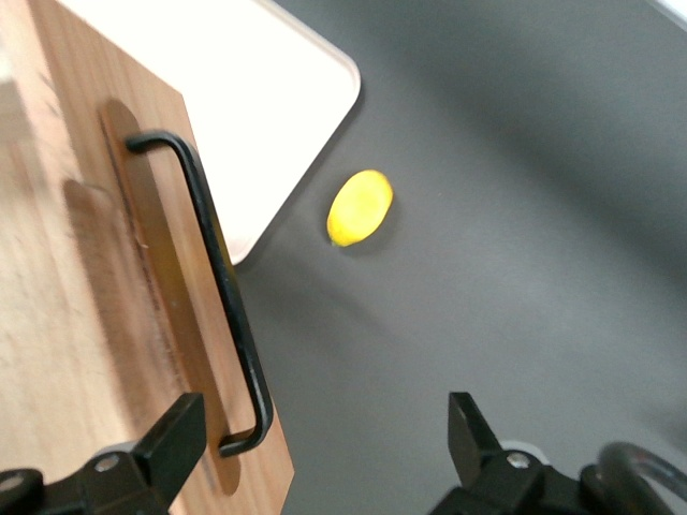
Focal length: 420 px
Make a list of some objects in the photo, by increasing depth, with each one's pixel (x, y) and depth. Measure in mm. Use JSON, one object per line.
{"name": "yellow lemon", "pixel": [362, 204], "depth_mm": 416}
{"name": "white tray", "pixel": [264, 93], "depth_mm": 450}

